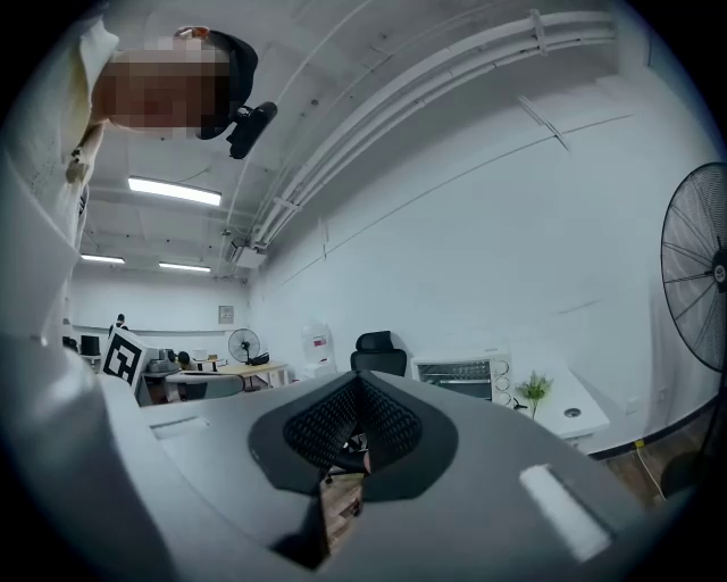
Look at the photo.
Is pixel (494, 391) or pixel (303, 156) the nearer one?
Pixel (494, 391) is closer to the camera.
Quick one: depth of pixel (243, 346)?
I'd say 3.49 m.
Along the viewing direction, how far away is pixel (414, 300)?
1.29 m.
